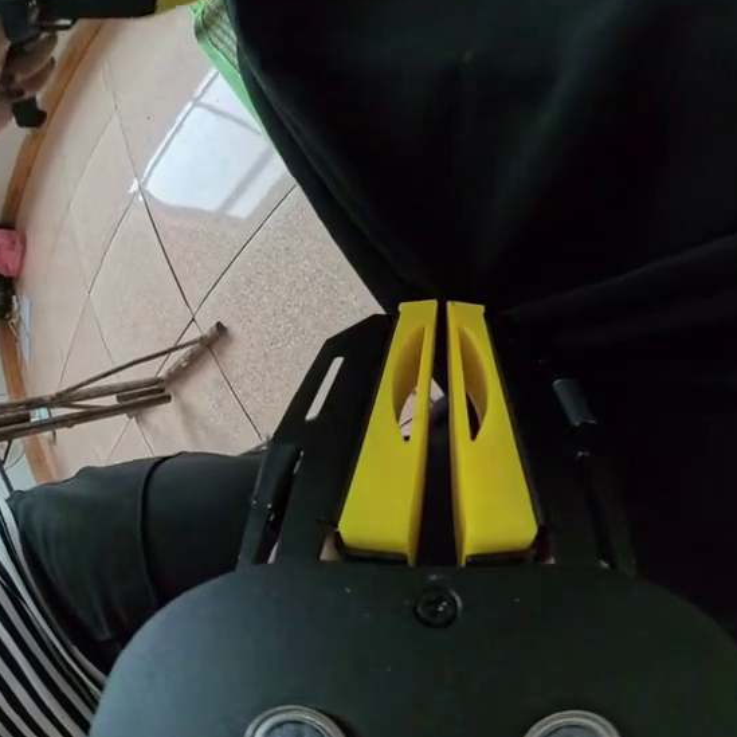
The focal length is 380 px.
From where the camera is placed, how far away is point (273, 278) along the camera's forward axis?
1068 mm

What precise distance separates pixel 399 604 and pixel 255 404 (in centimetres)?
120.3

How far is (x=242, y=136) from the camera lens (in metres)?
1.046

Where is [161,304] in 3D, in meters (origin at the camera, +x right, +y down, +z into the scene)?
(-0.823, -0.227, 1.386)

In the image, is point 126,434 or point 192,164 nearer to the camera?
point 192,164

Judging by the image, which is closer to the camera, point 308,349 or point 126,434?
point 308,349

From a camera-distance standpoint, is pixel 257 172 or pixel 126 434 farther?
pixel 126 434

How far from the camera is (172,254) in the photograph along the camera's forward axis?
131.3cm

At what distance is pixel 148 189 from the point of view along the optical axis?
1.368 m

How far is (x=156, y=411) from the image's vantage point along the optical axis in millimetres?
1490

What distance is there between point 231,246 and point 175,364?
19.88 inches

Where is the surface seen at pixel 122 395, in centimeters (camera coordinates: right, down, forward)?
(-88.4, 11.7, 123.3)

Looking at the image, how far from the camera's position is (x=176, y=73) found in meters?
1.206

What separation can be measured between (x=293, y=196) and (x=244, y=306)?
0.368 metres

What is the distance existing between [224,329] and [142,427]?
76.5 cm

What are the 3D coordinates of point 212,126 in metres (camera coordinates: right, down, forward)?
(-0.586, -0.812, 1.116)

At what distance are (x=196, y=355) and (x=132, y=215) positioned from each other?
77.9 cm

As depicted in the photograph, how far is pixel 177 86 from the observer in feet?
3.959

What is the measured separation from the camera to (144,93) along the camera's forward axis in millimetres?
1351

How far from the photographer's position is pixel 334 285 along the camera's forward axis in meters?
0.965

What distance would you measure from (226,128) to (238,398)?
2.938ft
